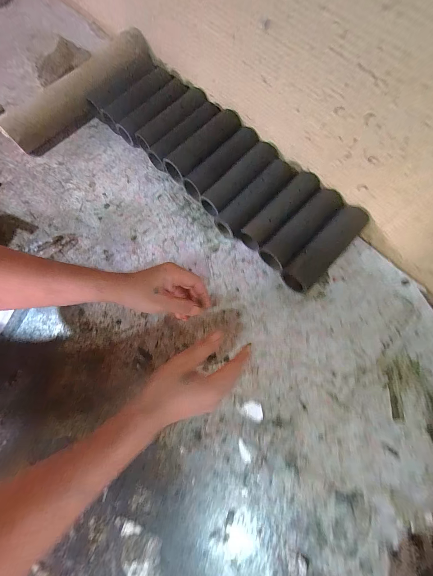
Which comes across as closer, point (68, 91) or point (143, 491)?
point (143, 491)

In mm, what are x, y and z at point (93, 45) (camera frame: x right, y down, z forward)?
(-361, -715, 716)

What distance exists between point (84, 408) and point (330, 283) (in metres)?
0.48

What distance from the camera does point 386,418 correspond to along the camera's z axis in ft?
1.24

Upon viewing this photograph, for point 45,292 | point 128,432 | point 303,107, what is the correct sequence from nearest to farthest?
point 128,432 < point 45,292 < point 303,107

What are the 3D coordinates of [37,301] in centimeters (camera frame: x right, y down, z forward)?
(-22.4, 1.7, 30.5)

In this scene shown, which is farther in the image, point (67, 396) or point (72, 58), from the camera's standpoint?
point (72, 58)

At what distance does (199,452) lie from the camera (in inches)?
14.87

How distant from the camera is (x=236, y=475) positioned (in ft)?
1.21

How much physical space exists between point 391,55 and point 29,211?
2.128 ft

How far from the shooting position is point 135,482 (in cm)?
36.5

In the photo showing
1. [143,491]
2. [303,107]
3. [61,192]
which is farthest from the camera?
[61,192]

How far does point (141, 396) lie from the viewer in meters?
0.27

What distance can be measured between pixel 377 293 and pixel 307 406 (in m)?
0.24

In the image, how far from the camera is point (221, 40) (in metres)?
0.44

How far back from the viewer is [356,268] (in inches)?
18.10

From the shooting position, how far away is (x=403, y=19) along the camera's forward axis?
0.823 ft

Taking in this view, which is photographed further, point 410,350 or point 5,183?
point 5,183

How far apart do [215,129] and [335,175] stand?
0.868ft

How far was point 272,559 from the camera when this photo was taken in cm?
33.5

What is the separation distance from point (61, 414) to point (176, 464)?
0.20 metres

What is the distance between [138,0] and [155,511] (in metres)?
0.98

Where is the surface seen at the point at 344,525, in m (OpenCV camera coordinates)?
(0.179, 0.333, 0.341)
